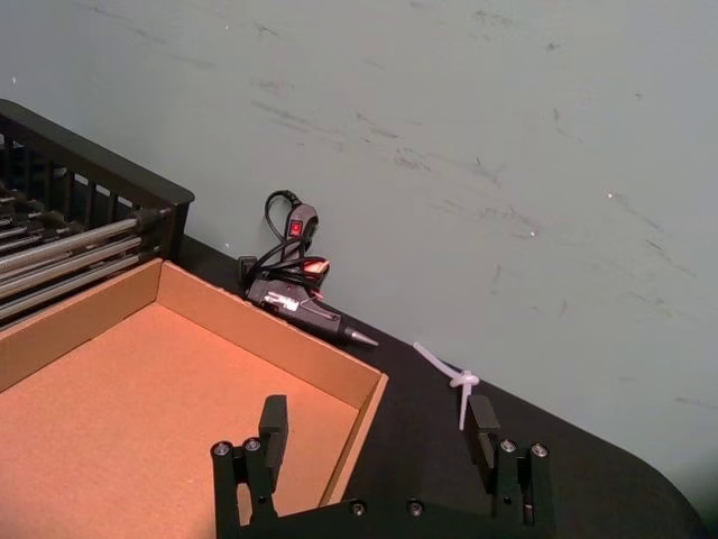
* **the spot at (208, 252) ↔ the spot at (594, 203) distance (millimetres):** 364
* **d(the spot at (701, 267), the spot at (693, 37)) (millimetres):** 167
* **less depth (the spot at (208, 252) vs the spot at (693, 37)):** spot at (693, 37)
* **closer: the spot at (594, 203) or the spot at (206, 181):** spot at (594, 203)
